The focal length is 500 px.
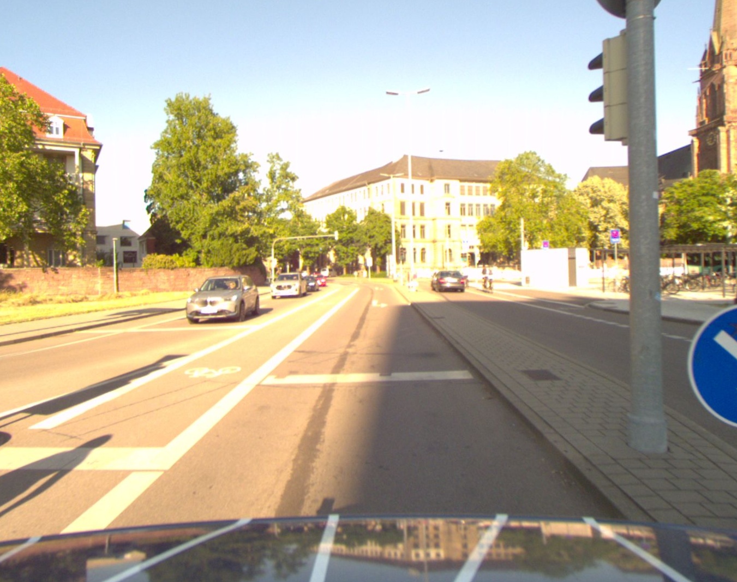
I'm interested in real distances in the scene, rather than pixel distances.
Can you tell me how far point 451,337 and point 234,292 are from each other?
901 cm

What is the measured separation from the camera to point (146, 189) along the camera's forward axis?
72.9 meters

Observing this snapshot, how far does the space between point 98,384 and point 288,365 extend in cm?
314

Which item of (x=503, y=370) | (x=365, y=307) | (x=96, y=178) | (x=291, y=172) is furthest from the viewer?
(x=291, y=172)

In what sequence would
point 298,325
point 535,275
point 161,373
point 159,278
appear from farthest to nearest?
point 159,278
point 535,275
point 298,325
point 161,373

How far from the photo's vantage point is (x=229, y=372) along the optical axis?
8.40 metres

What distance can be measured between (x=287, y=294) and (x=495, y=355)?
23.8 meters

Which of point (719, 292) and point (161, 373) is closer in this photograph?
point (161, 373)

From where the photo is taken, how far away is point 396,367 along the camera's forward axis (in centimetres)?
847

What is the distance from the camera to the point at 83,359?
34.6 feet

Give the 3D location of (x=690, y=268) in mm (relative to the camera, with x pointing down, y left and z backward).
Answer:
(-2222, -29478, -48103)

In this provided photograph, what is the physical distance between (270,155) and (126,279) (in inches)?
917

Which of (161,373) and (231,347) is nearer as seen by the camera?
(161,373)

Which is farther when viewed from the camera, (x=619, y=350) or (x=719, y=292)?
(x=719, y=292)

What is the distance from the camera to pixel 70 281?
37816mm

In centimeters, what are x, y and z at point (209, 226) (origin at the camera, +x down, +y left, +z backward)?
(-686, 1694, -5092)

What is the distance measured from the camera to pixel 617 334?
40.1ft

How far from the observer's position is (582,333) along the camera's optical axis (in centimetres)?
1249

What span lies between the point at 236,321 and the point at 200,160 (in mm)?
41890

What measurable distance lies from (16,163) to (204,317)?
26910mm

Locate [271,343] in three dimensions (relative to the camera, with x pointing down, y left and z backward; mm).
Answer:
(1256, 2365, -11787)

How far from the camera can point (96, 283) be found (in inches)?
1535

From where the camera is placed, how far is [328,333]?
12914 mm
